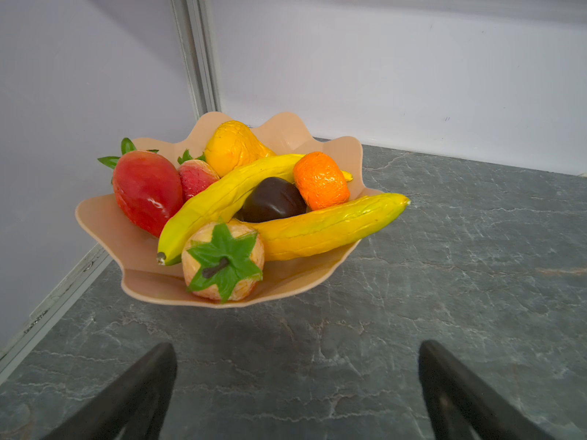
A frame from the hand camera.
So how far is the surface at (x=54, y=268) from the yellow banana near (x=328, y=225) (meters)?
approximately 0.280 m
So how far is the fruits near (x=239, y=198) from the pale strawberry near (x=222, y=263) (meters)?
approximately 0.101 m
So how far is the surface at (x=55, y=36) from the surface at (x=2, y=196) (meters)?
approximately 0.141 m
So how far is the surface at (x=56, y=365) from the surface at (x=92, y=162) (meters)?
approximately 0.194 m
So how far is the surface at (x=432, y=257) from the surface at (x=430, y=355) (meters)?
approximately 0.185 m
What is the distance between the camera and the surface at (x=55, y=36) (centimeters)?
approximately 21.9 cm
